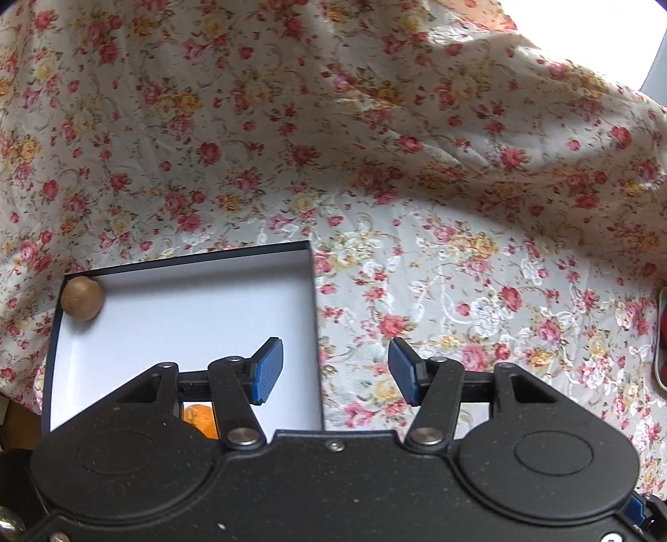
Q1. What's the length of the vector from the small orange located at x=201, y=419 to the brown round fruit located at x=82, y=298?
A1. 8.1 inches

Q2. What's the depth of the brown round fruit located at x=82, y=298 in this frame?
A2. 10.3 inches

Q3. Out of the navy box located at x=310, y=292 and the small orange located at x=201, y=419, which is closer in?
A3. The small orange

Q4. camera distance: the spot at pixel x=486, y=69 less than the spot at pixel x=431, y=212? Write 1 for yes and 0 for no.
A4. 1

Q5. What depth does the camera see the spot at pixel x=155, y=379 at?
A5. 3.3 inches

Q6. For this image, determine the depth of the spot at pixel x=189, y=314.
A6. 11.2 inches

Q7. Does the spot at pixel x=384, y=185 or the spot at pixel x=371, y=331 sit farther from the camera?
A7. The spot at pixel x=384, y=185

